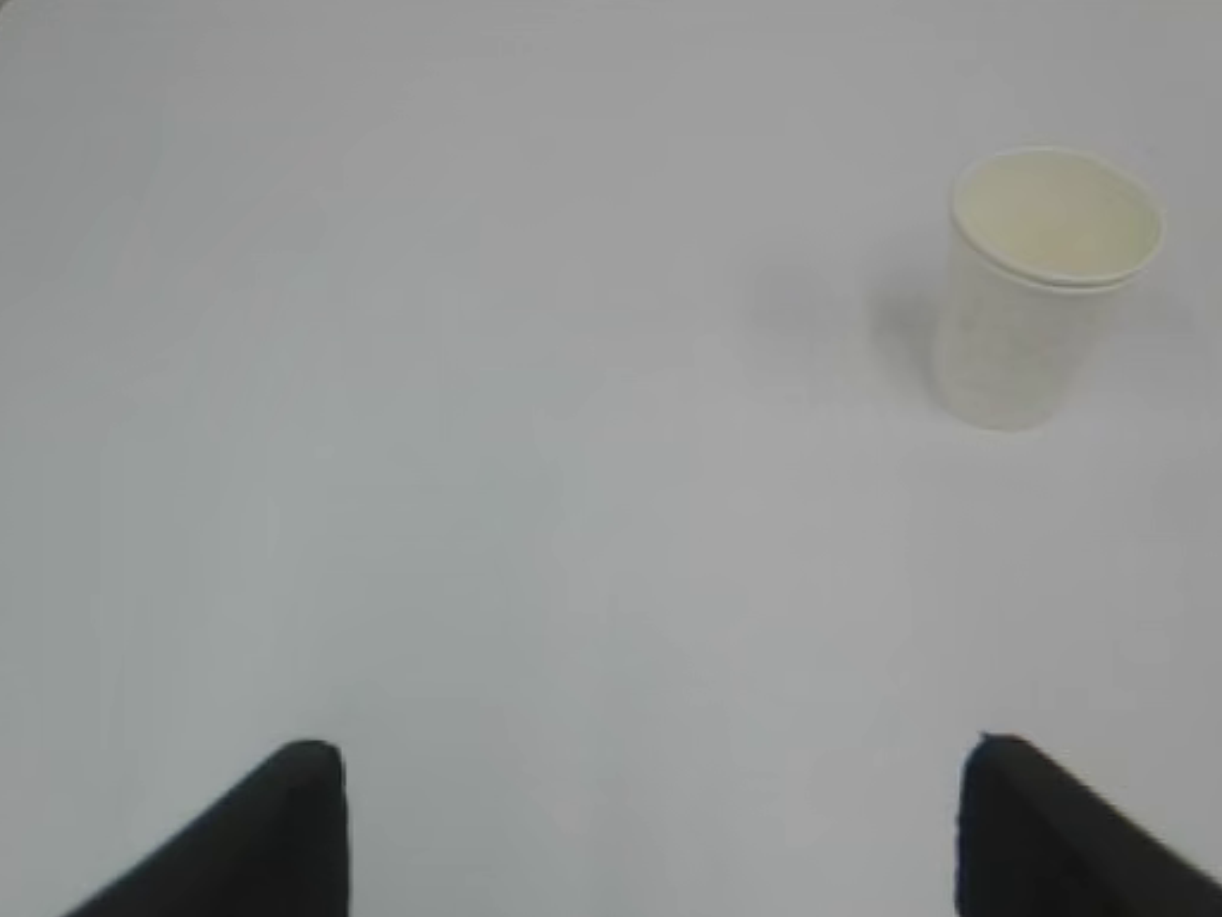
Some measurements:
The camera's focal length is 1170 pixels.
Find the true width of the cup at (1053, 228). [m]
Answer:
Approximately 0.062 meters
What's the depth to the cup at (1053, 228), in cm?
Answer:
Approximately 44.1 centimeters
